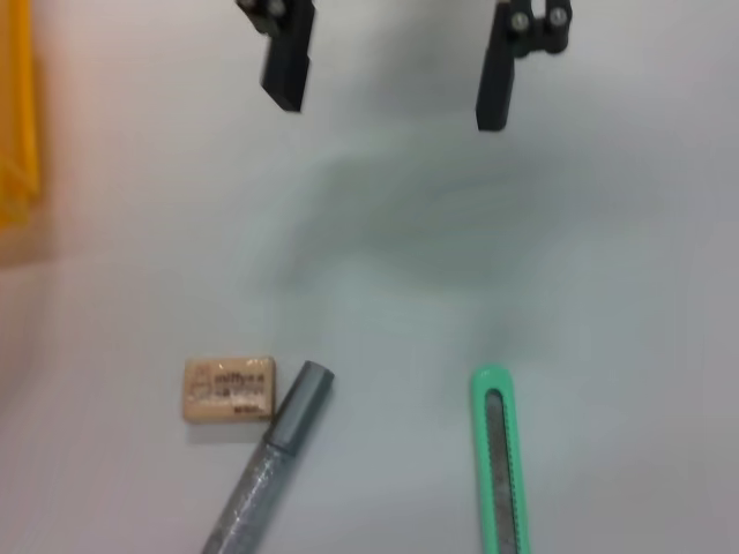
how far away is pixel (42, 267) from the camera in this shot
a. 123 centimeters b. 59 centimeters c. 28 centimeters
c.
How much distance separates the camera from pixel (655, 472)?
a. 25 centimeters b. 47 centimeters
a.
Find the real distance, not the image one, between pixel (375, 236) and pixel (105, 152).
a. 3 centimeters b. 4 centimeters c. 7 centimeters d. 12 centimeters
d.
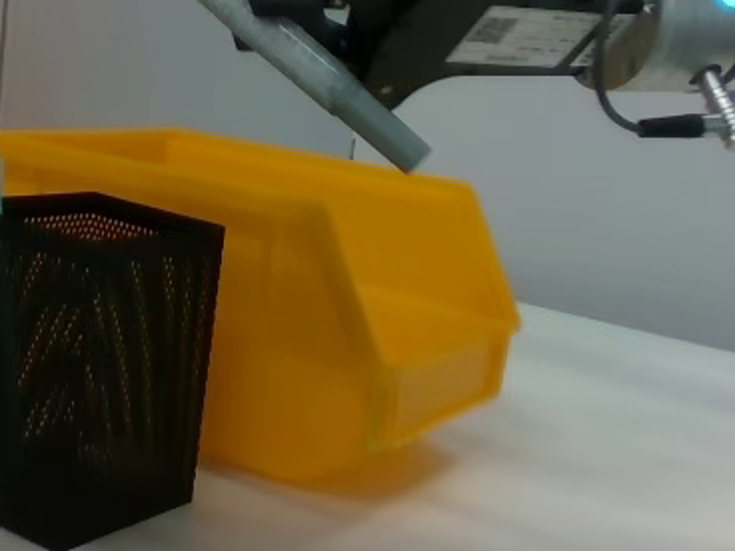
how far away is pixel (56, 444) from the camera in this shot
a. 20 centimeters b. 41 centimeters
b.
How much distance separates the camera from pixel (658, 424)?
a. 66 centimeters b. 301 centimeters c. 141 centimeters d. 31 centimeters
a.
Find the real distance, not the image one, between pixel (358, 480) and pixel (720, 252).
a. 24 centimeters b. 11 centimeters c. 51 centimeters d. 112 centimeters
c.
